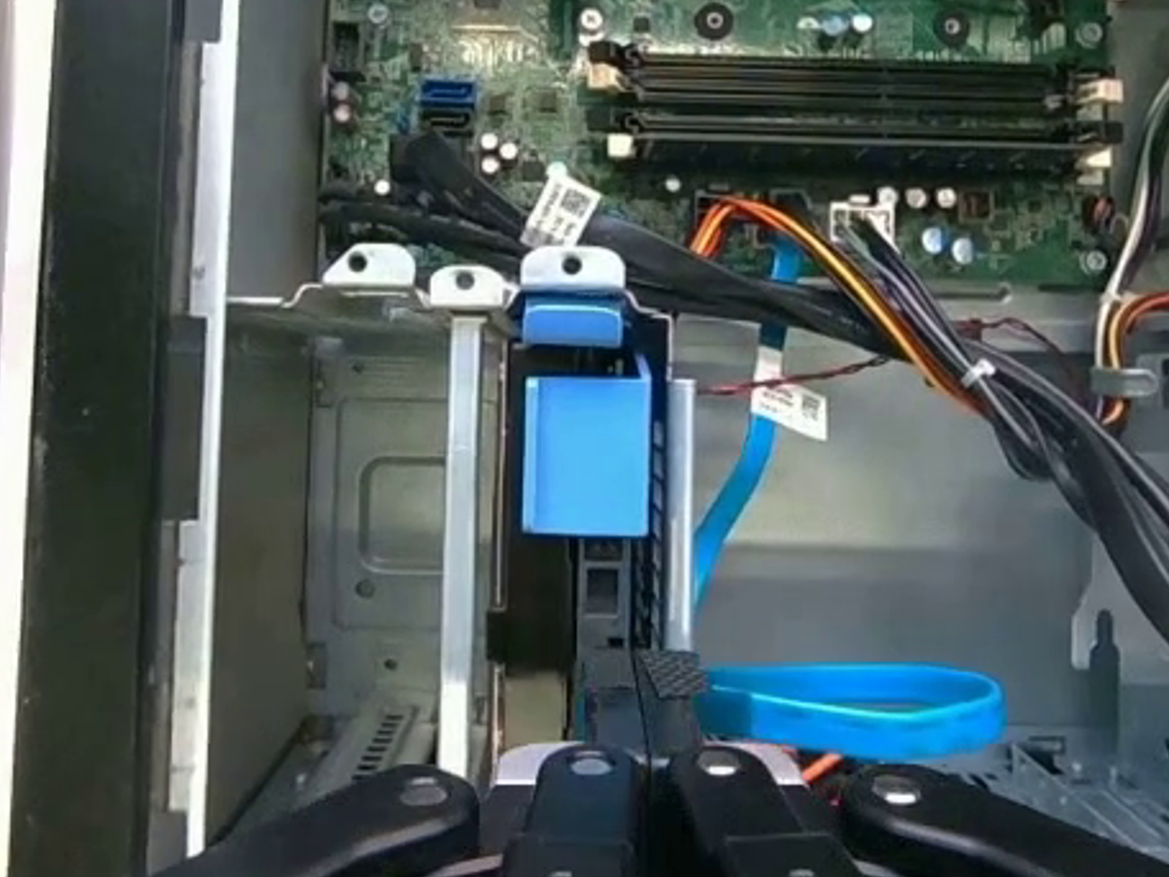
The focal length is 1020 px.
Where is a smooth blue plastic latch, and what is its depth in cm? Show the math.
Position in the image: (585, 465)
Edge pixels: (585, 378), (585, 534)
Span in the image = 534 - 378 = 156 px
Real span ≈ 2.6 cm
Depth = focal length × real span / span in the image = 1020 × 2.6 / 156 = 17.0 cm
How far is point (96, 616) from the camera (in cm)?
15.1
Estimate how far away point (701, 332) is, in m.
0.282
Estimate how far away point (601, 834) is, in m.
0.098
